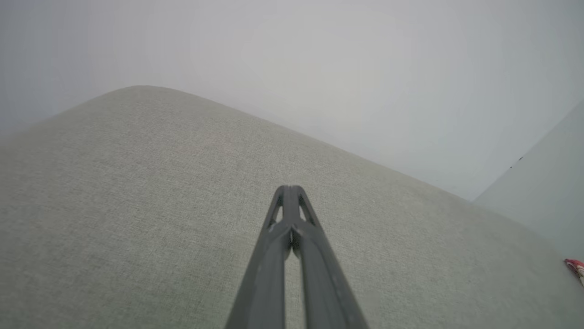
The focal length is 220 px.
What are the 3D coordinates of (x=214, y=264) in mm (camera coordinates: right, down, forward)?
(-63, 90, 185)

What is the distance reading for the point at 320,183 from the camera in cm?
31.5

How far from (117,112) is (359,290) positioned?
380mm

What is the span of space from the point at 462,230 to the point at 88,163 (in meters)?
0.481

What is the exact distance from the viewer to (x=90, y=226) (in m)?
0.175

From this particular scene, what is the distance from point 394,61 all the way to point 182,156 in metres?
0.508

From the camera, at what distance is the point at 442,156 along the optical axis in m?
0.663

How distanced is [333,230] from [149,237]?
0.179 m

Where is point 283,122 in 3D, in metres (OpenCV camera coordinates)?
(-0.018, -0.093, 0.614)

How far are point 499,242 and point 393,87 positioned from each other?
0.389 metres

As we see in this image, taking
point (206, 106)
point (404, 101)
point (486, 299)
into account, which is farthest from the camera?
point (404, 101)

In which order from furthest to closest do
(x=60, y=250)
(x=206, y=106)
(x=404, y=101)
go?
(x=404, y=101) → (x=206, y=106) → (x=60, y=250)

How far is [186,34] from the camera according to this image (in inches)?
19.96

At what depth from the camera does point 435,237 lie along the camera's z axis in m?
0.288

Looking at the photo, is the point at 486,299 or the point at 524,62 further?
the point at 524,62

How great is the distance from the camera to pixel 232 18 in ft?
1.617

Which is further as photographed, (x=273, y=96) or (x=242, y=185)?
(x=273, y=96)

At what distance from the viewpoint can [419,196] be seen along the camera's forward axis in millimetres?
365

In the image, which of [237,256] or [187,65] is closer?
[237,256]

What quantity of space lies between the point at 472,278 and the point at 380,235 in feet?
0.375

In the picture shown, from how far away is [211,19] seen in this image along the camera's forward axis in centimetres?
49.4

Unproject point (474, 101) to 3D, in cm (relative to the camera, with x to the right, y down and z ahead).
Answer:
(48.4, -14.3, 56.9)

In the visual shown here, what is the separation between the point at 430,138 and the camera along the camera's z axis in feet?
2.067
